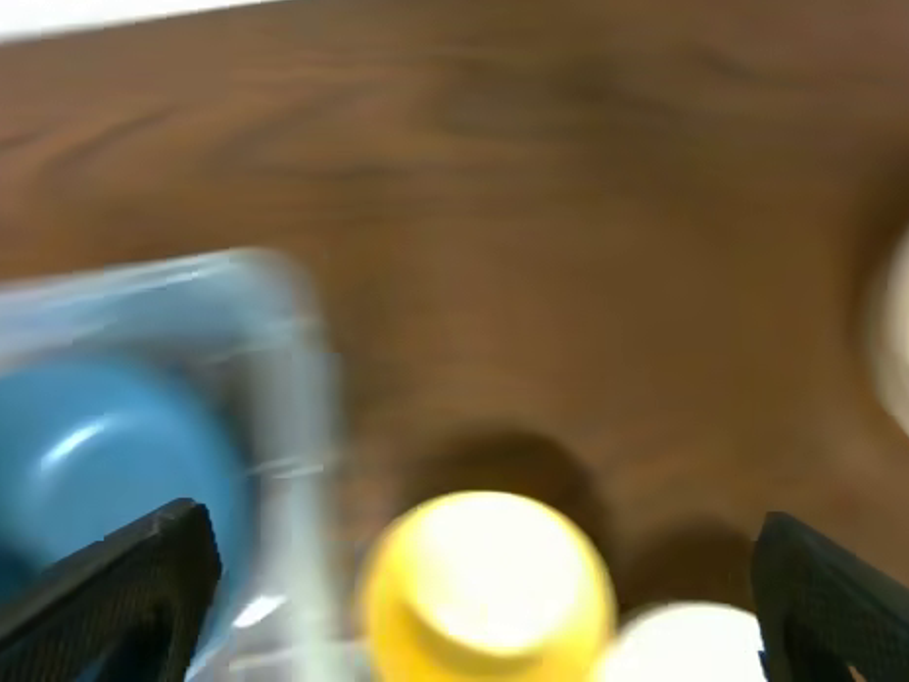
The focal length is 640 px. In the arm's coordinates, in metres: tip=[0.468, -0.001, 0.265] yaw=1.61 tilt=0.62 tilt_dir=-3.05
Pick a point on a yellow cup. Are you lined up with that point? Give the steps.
Yellow cup: at (486, 596)
Spot straight below the gripper: (493, 476)
Gap right in the image ≈ -0.005 m
Gap up in the image ≈ -0.066 m
Image right, in the arm's axes = (cos(yaw), sin(yaw)) = (cos(1.61), sin(1.61)) = (-0.039, 0.999)
Image up, in the arm's axes = (-sin(yaw), cos(yaw)) = (-0.999, -0.039)
Move = gap right · image right + gap up · image up = -0.005 · (-0.039, 0.999) + (-0.066) · (-0.999, -0.039) = (0.066, -0.002) m
Goal = tip + move = (0.468, -0.001) + (0.066, -0.002) = (0.534, -0.003) m
Length of the move = √(0.066² + (-0.002)²) = 0.066 m
Lined up (within 0.02 m)? 0.066 ≥ 0.02, so no
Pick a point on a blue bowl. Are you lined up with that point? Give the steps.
Blue bowl: at (85, 438)
Spot straight below the gripper: (493, 476)
Gap right in the image ≈ -0.233 m
Gap up in the image ≈ 0.020 m
Image right, in the arm's axes = (cos(yaw), sin(yaw)) = (cos(1.61), sin(1.61)) = (-0.039, 0.999)
Image up, in the arm's axes = (-sin(yaw), cos(yaw)) = (-0.999, -0.039)
Move = gap right · image right + gap up · image up = -0.233 · (-0.039, 0.999) + 0.020 · (-0.999, -0.039) = (-0.011, -0.234) m
Goal = tip + move = (0.468, -0.001) + (-0.011, -0.234) = (0.457, -0.235) m
Length of the move = √((-0.011)² + (-0.234)²) = 0.234 m
Lined up (within 0.02 m)? 0.234 ≥ 0.02, so no
